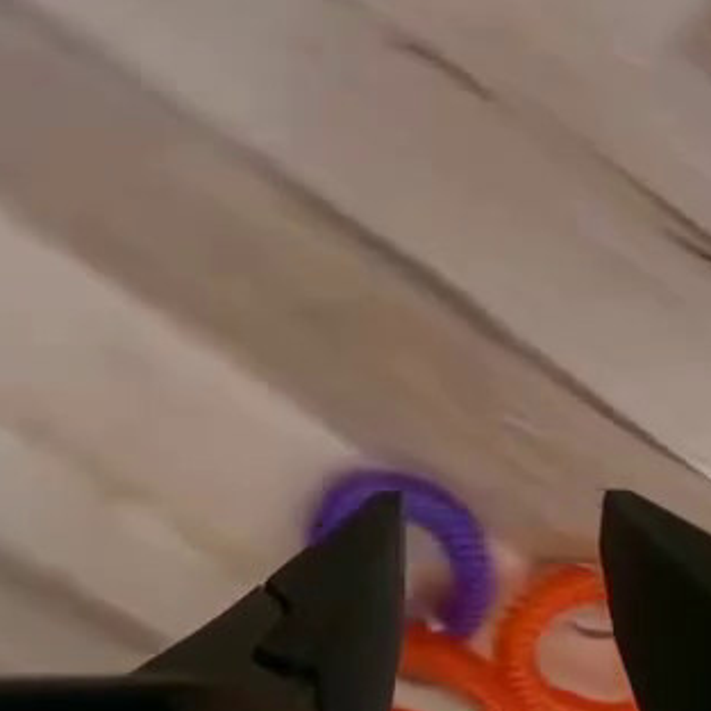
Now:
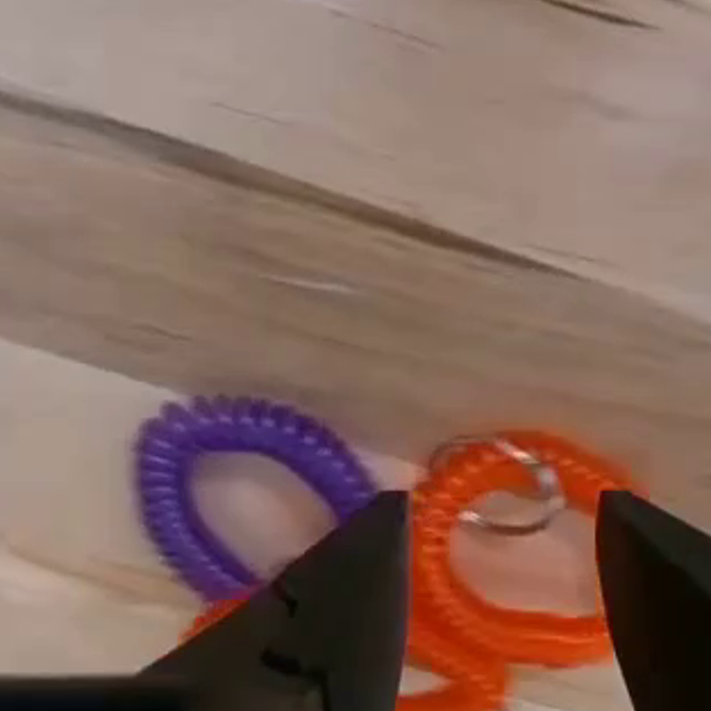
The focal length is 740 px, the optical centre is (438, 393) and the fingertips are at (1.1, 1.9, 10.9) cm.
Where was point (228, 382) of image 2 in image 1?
[412, 462]
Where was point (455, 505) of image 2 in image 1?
[556, 608]
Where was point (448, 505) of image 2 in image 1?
[551, 607]
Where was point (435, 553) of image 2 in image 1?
[527, 641]
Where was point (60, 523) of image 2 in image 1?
[219, 515]
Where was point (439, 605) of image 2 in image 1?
[514, 677]
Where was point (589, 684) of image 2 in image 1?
out of view
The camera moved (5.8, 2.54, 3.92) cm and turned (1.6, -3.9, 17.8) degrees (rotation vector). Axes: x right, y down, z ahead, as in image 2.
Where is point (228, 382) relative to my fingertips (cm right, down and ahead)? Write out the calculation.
Same point in image 1: (412, 462)
Lens distortion: small
Without the rotation = (412, 462) rotated by (-1.6, 3.9, -17.8) degrees = (487, 480)
Parallax in x = 487 - 228 = 259 px
Pixels from centre = 487 - 438 = 49 px
Depth = (focal length * move right - pixels from centre * move ahead) / parallax = (740 * 5.8 - 49 * 3.92) / 259 = (4292 - 192.08) / 259 = 4099.92 / 259 = 15.8 cm
Right of the camera = (x - centre x) * depth / focal length = (228 - 438) * 15.8 / 740 = -4.5 cm
Down from the camera = (y - centre y) * depth / focal length = (382 - 393) * 15.8 / 740 = -0.2 cm
From the fingertips = (right, down, depth) - fingertips = (-4.5, -0.2, 15.8) - (1.1, 1.9, 10.9) = (-5.6, -2.1, 4.9) cm
If I closed now, would that point be between the fingertips? no
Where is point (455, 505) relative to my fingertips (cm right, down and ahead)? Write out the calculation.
Same point in image 1: (556, 608)
Lens distortion: small
Without the rotation = (556, 608) rotated by (-1.6, 3.9, -17.8) degrees = (674, 578)
Parallax in x = 674 - 455 = 219 px
Pixels from centre = 674 - 438 = 236 px
Depth = (focal length * move right - pixels from centre * move ahead) / parallax = (740 * 5.8 - 236 * 3.92) / 219 = (4292 - 925.12) / 219 = 3366.88 / 219 = 15.4 cm
Right of the camera = (x - centre x) * depth / focal length = (455 - 438) * 15.4 / 740 = 0.4 cm
Down from the camera = (y - centre y) * depth / focal length = (505 - 393) * 15.4 / 740 = 2.3 cm
From the fingertips = (right, down, depth) - fingertips = (0.4, 2.3, 15.4) - (1.1, 1.9, 10.9) = (-0.7, 0.4, 4.5) cm
If I closed now, would that point be between the fingertips? no
